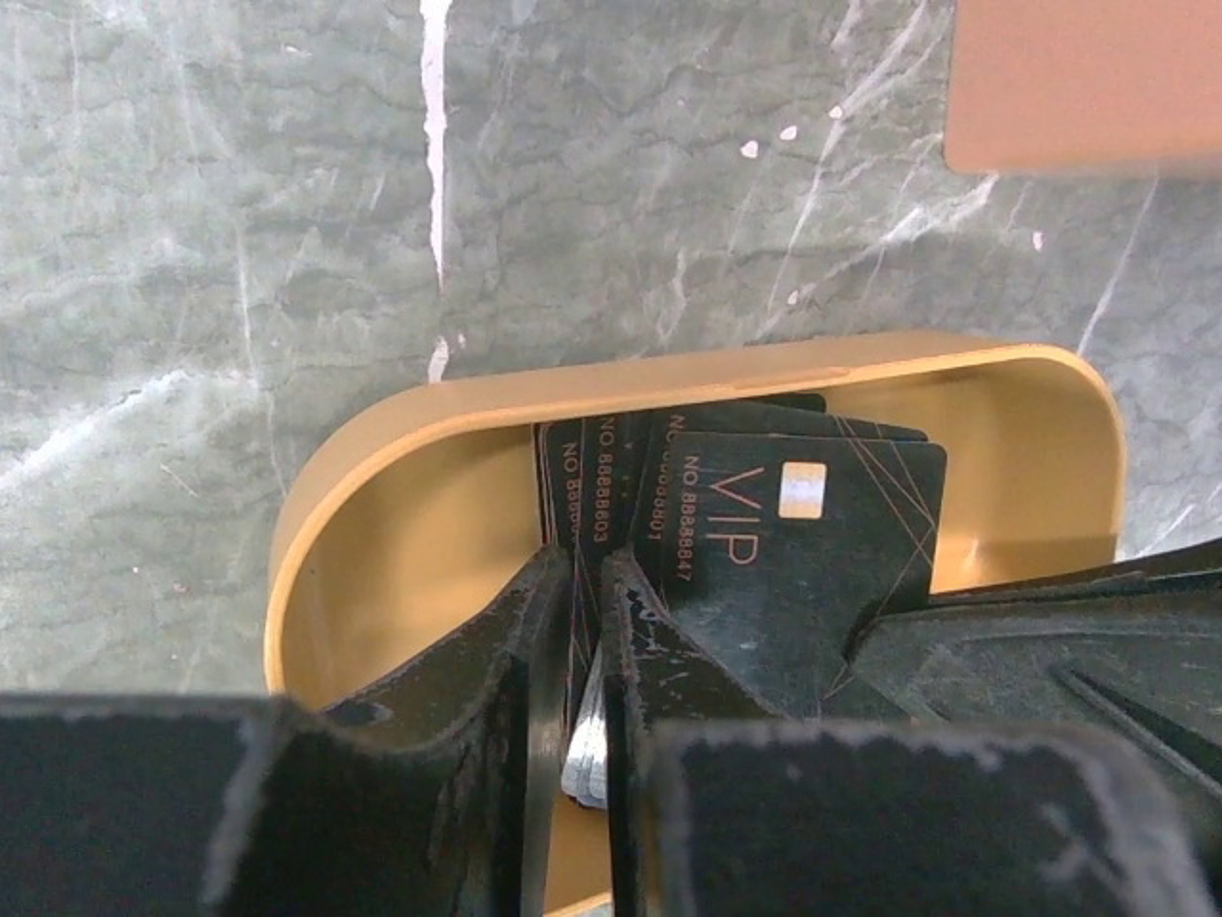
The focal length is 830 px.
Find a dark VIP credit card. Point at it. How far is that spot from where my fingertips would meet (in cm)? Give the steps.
Where the fingertips would meet: at (584, 560), depth ≈ 14.9 cm
Dark VIP credit card: at (802, 514), depth ≈ 15.9 cm
Forward = object depth - fingertip depth = 15.9 - 14.9 = 1.0 cm
Right of the fingertips ≈ 4.2 cm
Down from the fingertips ≈ -0.8 cm
Distance = sqrt(forward^2 + right^2 + down^2) = sqrt(1.0^2 + 4.2^2 + (-0.8)^2) = 4.4 cm
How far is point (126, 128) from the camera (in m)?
0.138
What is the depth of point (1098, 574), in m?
0.157
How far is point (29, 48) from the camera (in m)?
0.130
